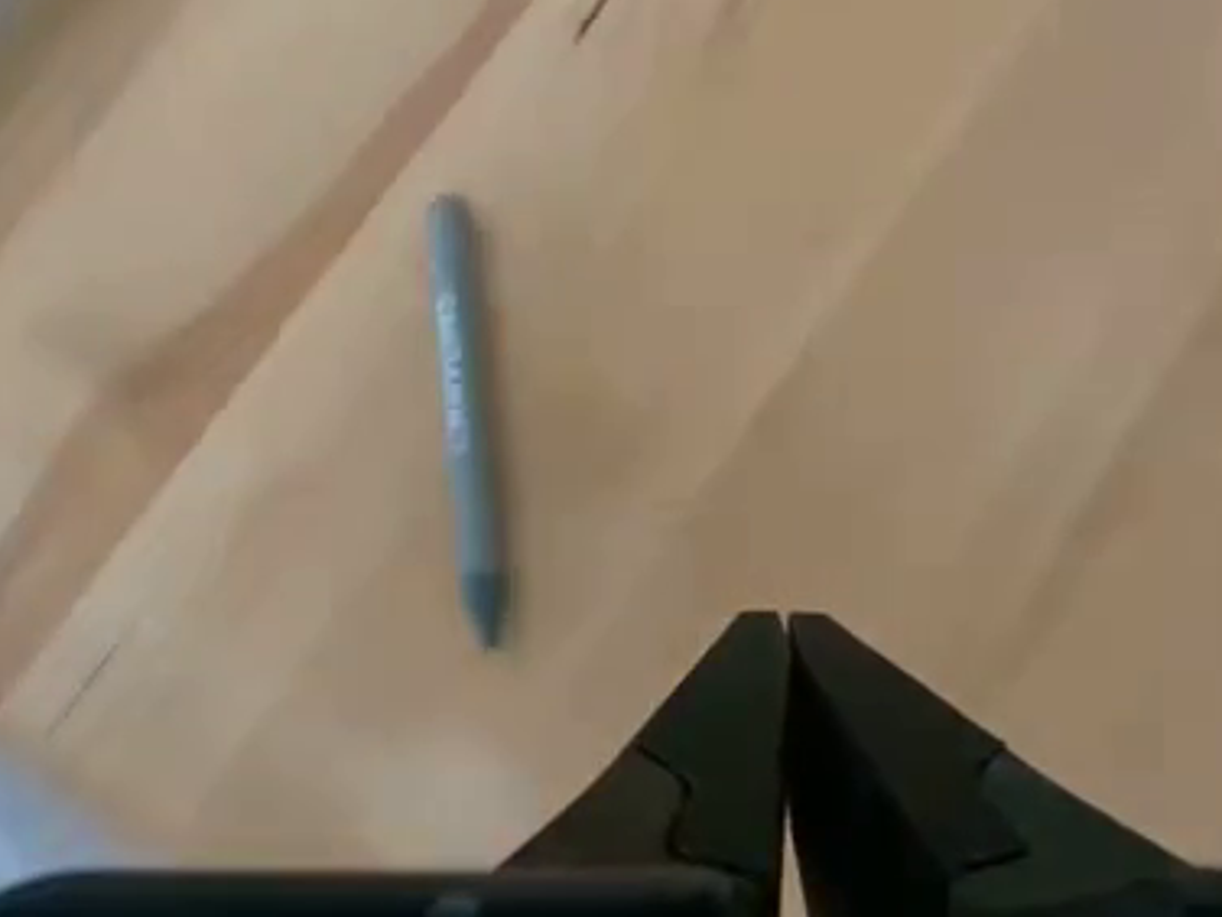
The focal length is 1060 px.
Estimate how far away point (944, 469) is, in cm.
21.3
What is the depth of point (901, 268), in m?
0.218
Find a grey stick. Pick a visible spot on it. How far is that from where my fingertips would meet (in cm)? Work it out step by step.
Where the fingertips would meet: at (800, 668), depth ~ 11.0 cm
Grey stick: at (463, 512), depth ~ 21.1 cm
Ahead = object depth - fingertip depth = 21.1 - 11.0 = 10.1 cm
Right of the fingertips ~ -5.8 cm
Down from the fingertips ~ -1.3 cm
Total distance = sqrt(ahead**2 + right**2 + down**2) = sqrt(10.1**2 + (-5.8)**2 + (-1.3)**2) = 11.7 cm
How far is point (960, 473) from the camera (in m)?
0.213
